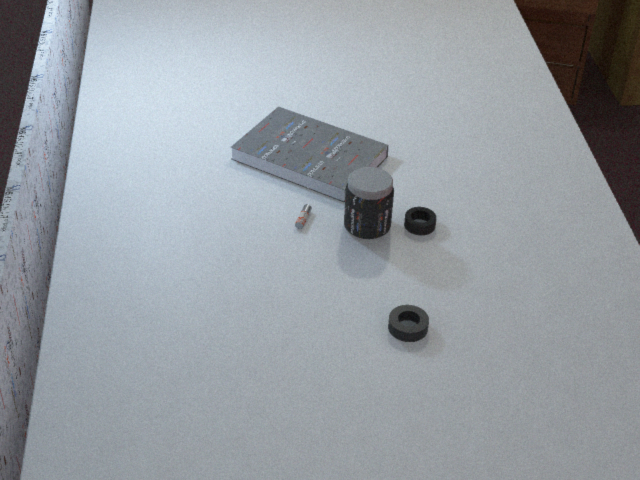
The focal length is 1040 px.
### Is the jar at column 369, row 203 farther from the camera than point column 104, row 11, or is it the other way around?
point column 104, row 11

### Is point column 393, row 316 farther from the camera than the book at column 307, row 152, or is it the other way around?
book at column 307, row 152

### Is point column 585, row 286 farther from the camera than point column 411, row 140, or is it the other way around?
point column 411, row 140

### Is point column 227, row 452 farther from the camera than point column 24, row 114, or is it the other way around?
point column 24, row 114

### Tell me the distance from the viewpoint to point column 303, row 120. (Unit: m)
1.87

